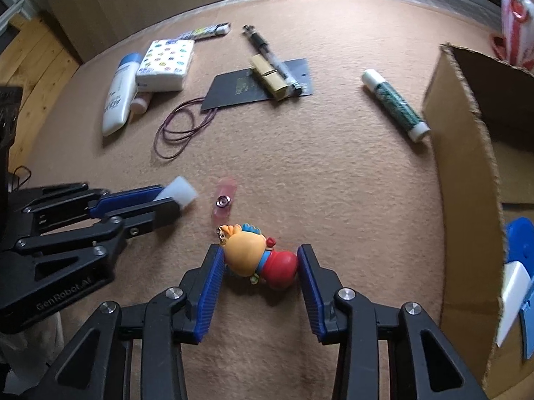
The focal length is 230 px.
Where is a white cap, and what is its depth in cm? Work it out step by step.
Location: (179, 189)
Endpoints: (166, 186), (186, 207)
Size in the image = sqrt((186 - 166)**2 + (207 - 186)**2) = 29 px
Physical size ~ 2.0 cm
Distance = focal length * physical size / size in the image = 230 * 2.0 / 29 = 15.9 cm
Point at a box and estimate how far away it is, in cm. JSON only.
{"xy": [165, 65], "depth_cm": 19.5}
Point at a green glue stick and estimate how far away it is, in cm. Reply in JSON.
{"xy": [376, 83], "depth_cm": 14.5}
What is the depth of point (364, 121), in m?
0.151
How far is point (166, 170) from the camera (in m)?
0.181
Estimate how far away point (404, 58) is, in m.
0.164
